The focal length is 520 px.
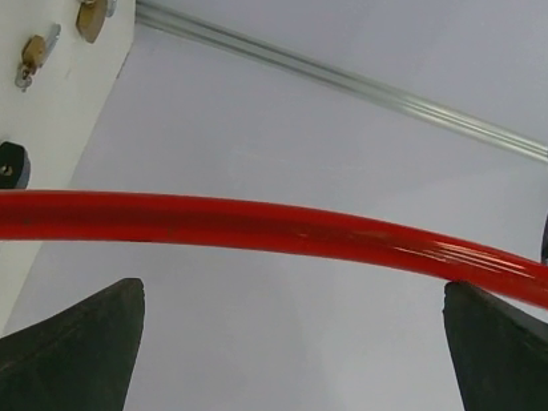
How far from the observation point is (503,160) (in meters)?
1.057

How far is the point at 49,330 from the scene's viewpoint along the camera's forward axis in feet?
0.342

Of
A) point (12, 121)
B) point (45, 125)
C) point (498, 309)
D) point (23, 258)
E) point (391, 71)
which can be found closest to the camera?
point (498, 309)

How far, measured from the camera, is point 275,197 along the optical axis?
35.03 inches

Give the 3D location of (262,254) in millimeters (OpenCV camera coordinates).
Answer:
(-18, 79, 833)

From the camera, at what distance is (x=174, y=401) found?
70.0 centimetres

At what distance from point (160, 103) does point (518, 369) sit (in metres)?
0.891

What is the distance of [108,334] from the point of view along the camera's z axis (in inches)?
4.84

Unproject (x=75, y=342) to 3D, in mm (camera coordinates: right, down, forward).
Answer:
(-40, 28, 106)

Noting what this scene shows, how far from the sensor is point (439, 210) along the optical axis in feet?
3.144

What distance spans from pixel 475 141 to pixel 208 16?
1.920 ft

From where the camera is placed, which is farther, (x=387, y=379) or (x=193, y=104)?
(x=193, y=104)

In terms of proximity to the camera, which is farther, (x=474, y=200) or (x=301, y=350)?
(x=474, y=200)

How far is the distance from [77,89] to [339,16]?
47.4 cm

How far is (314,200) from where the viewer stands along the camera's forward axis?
0.904 meters

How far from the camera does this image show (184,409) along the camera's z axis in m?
0.697

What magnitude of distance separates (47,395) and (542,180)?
1.136m

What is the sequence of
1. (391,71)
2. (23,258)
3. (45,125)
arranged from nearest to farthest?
1. (45,125)
2. (23,258)
3. (391,71)

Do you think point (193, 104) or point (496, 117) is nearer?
point (193, 104)

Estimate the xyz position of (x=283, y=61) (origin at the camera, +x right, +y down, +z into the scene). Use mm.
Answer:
(20, -277, 1023)

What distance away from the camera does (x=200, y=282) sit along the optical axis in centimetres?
78.7

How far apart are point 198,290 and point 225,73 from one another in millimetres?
431

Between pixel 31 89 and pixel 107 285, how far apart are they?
30.9cm
